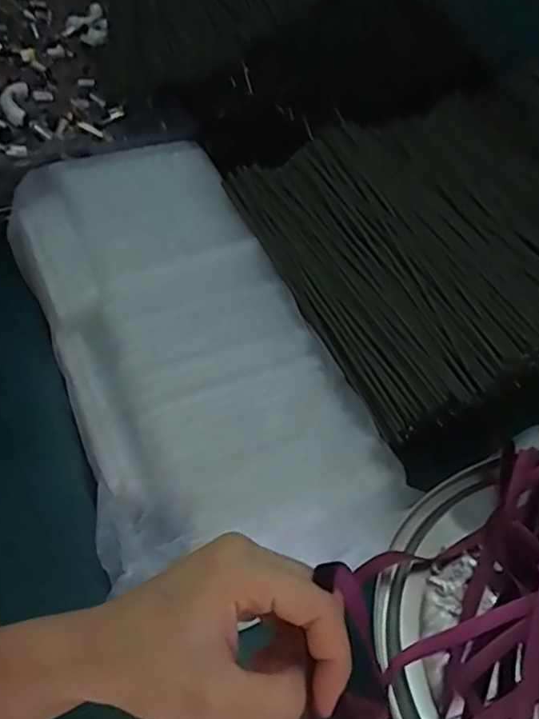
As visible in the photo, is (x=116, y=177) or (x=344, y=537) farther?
(x=116, y=177)

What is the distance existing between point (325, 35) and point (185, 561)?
62.5 centimetres

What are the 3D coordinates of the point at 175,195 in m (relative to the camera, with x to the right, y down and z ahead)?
(-0.085, -0.145, 0.595)

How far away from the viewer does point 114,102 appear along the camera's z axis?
2.268ft

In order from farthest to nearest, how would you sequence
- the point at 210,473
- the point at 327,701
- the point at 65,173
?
1. the point at 65,173
2. the point at 210,473
3. the point at 327,701

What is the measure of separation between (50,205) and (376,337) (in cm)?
30.9

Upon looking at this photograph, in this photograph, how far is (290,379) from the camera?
495 mm

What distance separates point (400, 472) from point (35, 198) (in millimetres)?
398

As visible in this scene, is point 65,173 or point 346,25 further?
point 346,25

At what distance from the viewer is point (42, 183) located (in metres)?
0.593

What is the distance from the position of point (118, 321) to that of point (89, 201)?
5.46 inches

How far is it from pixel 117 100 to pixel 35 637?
1.942 feet

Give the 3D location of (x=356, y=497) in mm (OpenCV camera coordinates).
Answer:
(61, 98, 446)

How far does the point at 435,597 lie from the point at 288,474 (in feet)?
0.423

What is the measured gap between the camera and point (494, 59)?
0.734 meters

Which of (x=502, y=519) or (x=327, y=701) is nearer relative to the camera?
(x=327, y=701)

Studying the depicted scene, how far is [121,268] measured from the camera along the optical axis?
21.35 inches

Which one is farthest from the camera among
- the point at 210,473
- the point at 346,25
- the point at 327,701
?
the point at 346,25

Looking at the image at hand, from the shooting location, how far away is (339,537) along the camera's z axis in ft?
1.437

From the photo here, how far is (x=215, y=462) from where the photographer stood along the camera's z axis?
1.487ft

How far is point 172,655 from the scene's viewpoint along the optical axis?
0.734ft

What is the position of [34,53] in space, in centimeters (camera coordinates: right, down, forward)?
(-23.5, -30.1, 66.9)

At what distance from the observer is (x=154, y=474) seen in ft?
1.453
